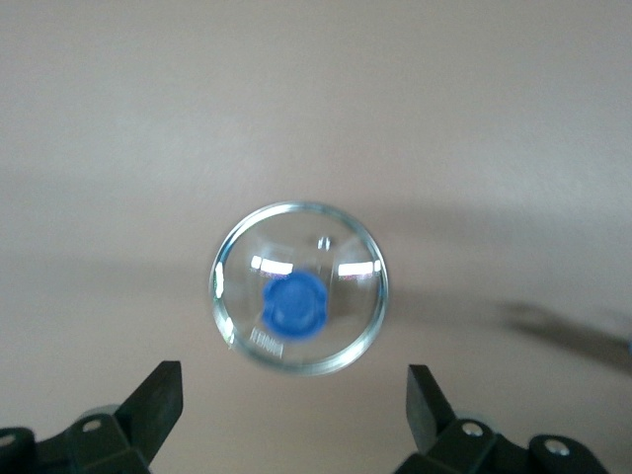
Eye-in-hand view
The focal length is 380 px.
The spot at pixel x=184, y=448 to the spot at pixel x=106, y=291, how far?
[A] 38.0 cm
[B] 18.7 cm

[B]

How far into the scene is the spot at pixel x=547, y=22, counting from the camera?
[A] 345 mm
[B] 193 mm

[A]

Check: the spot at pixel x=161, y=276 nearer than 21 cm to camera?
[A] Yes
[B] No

[B]

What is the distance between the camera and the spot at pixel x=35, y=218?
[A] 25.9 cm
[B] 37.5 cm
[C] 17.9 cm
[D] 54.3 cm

[B]

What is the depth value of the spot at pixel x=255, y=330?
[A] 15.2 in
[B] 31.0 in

[A]

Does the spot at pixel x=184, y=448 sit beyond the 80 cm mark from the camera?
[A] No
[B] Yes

[A]

